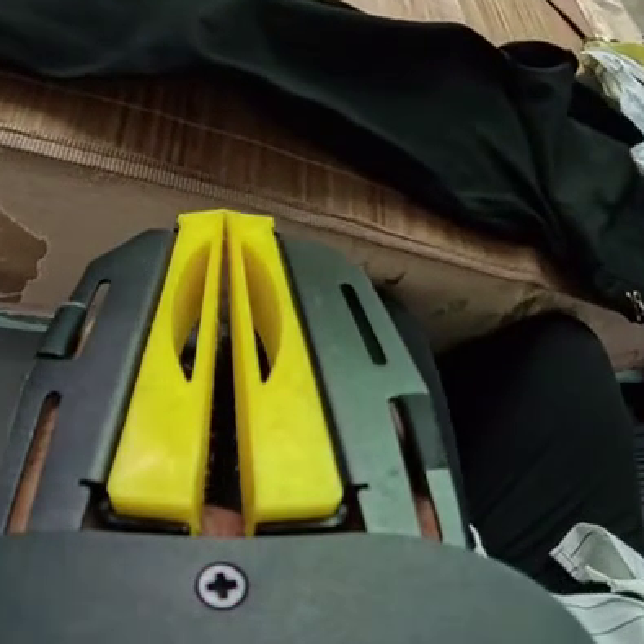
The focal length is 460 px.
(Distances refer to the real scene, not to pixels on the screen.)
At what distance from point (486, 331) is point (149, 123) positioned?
47.0 centimetres

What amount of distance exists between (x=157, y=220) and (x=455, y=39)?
1.402ft

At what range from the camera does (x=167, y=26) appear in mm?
268

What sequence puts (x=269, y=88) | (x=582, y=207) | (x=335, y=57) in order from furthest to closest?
(x=582, y=207) → (x=335, y=57) → (x=269, y=88)

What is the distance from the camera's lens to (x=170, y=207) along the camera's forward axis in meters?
0.286

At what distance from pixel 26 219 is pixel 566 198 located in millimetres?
607

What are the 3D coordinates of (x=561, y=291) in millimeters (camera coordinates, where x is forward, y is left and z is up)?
(548, -301, 27)

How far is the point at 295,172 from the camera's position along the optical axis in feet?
1.107

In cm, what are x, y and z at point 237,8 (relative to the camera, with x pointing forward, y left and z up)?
(32.2, 6.2, 26.0)

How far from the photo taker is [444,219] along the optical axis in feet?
1.422

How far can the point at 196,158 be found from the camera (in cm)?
28.9

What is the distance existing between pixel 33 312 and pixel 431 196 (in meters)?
0.374

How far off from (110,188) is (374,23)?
0.984 feet

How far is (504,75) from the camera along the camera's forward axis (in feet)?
1.777

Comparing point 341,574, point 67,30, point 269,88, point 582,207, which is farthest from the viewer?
point 582,207

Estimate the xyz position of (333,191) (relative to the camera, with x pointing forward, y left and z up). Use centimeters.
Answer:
(35.6, -1.1, 10.2)

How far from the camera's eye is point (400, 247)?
390 millimetres

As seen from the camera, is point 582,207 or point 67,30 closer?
point 67,30

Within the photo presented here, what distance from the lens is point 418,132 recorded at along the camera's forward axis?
0.418 metres

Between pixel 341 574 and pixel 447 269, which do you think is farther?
pixel 447 269

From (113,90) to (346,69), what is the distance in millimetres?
216

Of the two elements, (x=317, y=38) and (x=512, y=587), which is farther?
(x=317, y=38)

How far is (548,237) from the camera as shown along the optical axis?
1.650ft
